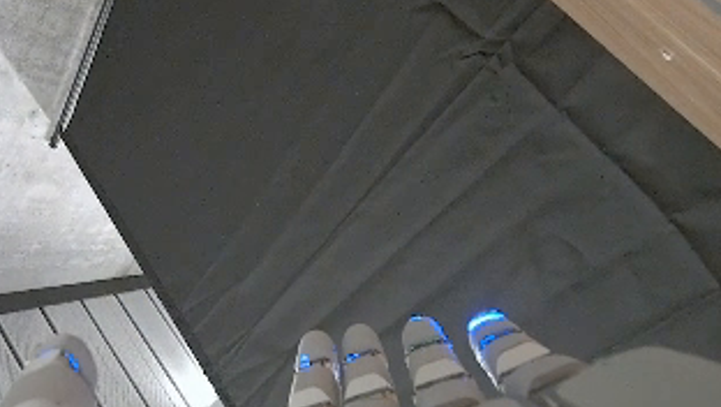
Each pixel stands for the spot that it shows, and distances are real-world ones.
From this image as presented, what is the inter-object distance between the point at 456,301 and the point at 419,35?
38.3cm

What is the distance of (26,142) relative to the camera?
4.205 ft

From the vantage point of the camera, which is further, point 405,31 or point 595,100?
point 405,31

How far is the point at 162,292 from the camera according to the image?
112.3 cm

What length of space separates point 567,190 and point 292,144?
447mm

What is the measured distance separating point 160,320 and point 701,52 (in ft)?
6.698

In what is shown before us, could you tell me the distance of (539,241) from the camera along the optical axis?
830 mm

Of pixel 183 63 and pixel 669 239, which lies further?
pixel 183 63

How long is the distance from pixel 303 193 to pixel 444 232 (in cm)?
26.1

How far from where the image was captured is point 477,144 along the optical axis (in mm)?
857

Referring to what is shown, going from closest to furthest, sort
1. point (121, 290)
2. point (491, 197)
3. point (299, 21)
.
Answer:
point (491, 197)
point (299, 21)
point (121, 290)

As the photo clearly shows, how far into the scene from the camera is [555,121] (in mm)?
816

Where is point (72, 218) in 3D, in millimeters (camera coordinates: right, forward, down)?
(-991, 1621, 32)

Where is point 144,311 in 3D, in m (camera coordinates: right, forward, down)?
(-0.946, 2.085, 0.423)

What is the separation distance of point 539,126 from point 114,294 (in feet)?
5.903

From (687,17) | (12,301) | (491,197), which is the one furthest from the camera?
(12,301)

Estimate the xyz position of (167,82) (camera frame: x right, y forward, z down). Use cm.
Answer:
(-42.8, 112.4, -24.8)

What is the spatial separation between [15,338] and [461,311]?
1.473 m

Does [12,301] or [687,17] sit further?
[12,301]

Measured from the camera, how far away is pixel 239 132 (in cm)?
103.9

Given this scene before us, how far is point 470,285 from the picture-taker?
868 millimetres

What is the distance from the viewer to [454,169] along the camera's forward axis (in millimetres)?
872

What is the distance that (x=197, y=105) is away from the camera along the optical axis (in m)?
1.085
